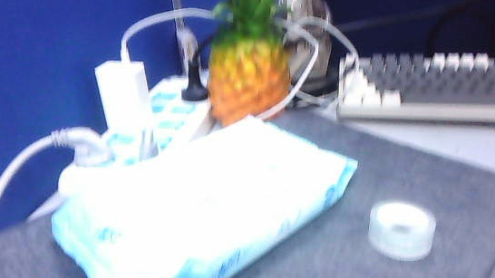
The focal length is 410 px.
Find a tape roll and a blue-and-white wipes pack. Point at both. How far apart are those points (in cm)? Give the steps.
Tape roll: at (402, 230), depth ≈ 30.4 cm
Blue-and-white wipes pack: at (198, 216), depth ≈ 26.9 cm
Gap in the image plane ≈ 14.5 cm
Depth gap = 30.4 - 26.9 = 3.5 cm
Distance = sqrt(gap in the image plane^2 + depth gap^2) = sqrt(14.5^2 + 3.5^2) = 14.9 cm
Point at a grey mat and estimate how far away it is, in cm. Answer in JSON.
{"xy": [353, 266], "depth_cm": 28.3}
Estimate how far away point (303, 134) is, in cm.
45.7
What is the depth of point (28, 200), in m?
0.370
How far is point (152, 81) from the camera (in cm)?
60.3
